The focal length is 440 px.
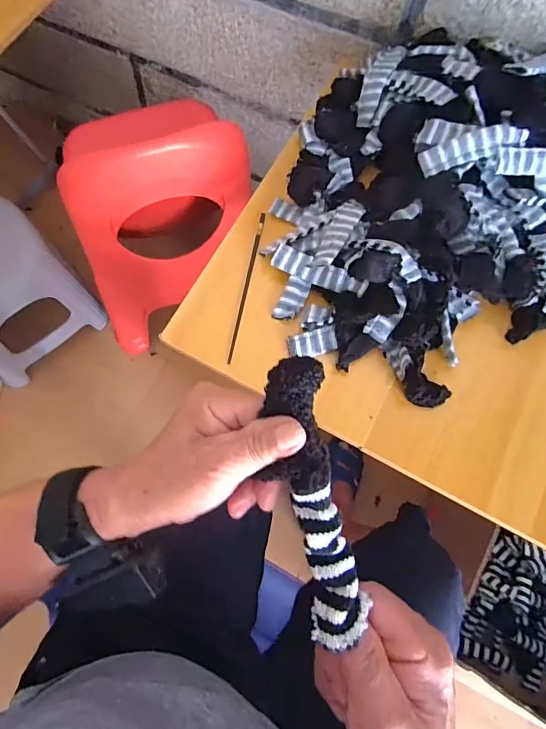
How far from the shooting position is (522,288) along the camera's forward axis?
626 millimetres

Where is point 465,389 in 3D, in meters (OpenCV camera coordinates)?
(0.241, 0.031, 0.596)

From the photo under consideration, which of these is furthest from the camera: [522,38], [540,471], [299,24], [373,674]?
[299,24]

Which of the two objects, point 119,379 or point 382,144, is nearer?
point 382,144

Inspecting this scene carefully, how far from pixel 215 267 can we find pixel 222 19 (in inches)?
22.29

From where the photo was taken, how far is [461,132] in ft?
1.994

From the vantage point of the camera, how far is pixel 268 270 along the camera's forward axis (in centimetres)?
61.5

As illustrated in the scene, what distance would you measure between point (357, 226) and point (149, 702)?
555 mm

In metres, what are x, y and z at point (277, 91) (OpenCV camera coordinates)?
(0.005, -0.573, 0.920)

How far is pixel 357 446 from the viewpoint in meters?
0.570

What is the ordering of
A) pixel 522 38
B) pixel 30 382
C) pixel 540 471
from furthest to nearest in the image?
pixel 30 382
pixel 522 38
pixel 540 471

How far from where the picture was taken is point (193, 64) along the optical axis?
37.13 inches

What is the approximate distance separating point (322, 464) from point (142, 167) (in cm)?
53.6

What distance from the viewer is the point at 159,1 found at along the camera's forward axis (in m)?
0.848

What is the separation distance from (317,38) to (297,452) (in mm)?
839

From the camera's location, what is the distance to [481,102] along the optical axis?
0.607 m

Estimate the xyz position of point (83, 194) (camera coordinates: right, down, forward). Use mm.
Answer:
(-289, -258, 637)

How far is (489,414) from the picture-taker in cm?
59.1

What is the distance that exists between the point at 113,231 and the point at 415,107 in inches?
19.10

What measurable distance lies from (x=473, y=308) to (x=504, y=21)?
0.430 metres

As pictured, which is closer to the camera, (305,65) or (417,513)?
(417,513)

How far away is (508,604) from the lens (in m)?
0.872

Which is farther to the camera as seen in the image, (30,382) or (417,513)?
(30,382)
